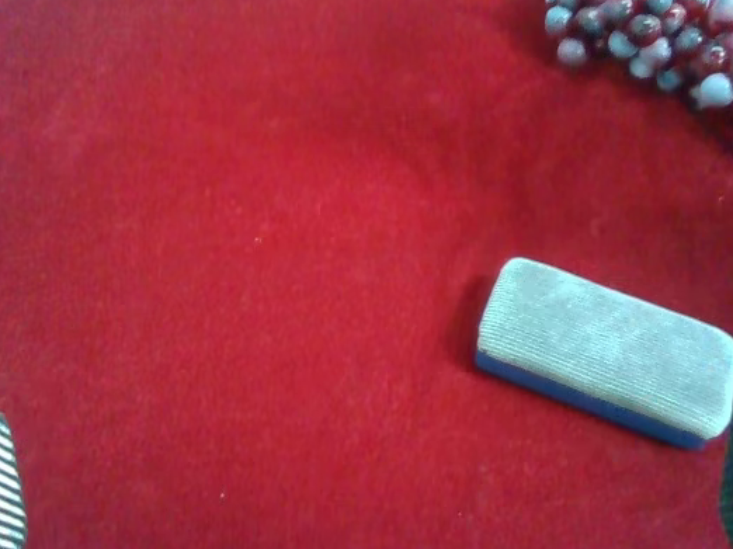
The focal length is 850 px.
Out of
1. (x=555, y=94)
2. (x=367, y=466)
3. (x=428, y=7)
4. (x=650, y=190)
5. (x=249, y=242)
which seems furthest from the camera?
(x=428, y=7)

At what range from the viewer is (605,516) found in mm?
380

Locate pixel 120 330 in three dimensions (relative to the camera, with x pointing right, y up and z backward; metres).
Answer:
(-0.119, -0.027, -0.412)

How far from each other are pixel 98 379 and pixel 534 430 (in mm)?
203

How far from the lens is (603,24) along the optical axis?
503 mm

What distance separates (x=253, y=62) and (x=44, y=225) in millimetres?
160

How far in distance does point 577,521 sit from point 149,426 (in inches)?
7.62

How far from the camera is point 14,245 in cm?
43.5

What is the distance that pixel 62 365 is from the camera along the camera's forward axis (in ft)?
1.314

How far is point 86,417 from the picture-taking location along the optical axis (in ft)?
1.271

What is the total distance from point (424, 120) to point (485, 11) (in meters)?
0.105

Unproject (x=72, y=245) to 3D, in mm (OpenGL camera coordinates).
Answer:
(-150, 15, -437)

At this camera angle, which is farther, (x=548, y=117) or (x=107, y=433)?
(x=548, y=117)

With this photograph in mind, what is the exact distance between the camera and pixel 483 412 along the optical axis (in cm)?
40.2

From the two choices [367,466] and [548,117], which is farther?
[548,117]

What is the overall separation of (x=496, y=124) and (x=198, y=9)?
20.2 centimetres

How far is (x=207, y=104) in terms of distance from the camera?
19.50 inches

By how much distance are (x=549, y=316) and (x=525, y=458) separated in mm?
66

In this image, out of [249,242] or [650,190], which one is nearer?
[249,242]

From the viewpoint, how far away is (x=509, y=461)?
1.279ft

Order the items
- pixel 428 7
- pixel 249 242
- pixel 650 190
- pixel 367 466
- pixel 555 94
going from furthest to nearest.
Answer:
pixel 428 7 > pixel 555 94 > pixel 650 190 > pixel 249 242 > pixel 367 466

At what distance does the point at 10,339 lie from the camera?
406mm

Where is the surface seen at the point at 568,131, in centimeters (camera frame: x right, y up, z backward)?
(11.7, 8.4, -50.2)
